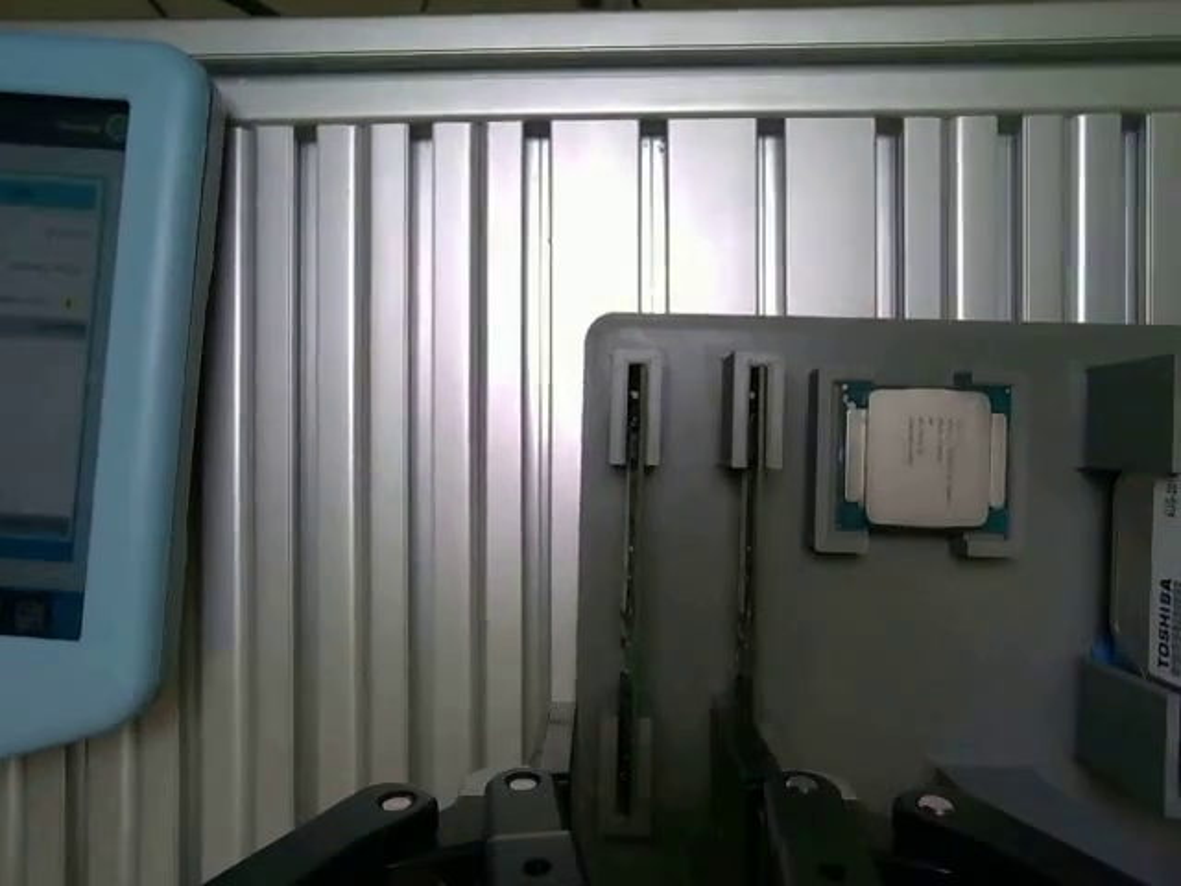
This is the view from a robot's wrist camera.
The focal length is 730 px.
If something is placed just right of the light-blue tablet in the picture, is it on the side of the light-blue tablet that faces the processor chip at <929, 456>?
Yes

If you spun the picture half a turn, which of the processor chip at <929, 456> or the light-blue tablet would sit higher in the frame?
The processor chip

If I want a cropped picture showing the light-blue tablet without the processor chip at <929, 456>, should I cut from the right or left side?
Right

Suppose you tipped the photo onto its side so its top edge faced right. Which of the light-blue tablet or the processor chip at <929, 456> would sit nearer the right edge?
The light-blue tablet

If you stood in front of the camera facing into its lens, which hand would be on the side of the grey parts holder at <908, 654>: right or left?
Left

